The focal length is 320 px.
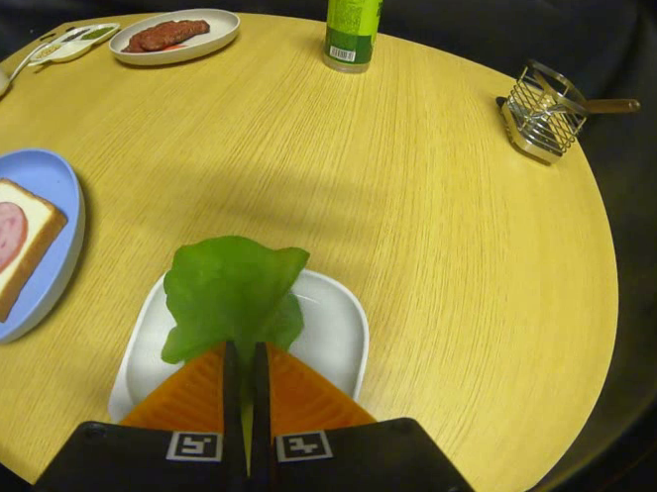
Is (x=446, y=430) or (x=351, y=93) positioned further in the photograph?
(x=351, y=93)

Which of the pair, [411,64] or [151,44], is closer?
[151,44]

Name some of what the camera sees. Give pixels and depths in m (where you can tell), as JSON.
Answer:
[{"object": "blue plate", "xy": [44, 177], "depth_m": 0.205}, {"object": "green bottle", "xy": [354, 4], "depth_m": 0.270}, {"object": "leafy greens", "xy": [230, 291], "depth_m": 0.167}, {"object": "oval plate", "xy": [212, 39]}, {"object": "wire basket", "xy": [544, 113]}, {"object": "white tray", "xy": [336, 326], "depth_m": 0.202}]

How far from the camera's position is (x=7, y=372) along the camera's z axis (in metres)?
0.134

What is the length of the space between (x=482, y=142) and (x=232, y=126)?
282 mm

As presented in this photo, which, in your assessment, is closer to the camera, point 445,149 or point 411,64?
point 445,149

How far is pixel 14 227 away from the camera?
15.9cm

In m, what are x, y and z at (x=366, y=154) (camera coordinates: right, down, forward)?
(0.038, -0.095, 0.289)

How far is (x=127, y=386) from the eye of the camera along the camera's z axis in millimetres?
152

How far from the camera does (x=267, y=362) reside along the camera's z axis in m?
0.128

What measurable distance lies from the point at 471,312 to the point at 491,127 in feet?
0.915

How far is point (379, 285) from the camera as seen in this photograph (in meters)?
0.226

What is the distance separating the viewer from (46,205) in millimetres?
177

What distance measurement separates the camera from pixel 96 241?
0.205 meters

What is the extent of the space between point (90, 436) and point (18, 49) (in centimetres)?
127.2

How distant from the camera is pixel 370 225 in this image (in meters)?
0.250

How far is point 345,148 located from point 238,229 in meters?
0.135

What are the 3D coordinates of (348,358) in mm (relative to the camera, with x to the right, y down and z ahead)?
(15, 80, 191)
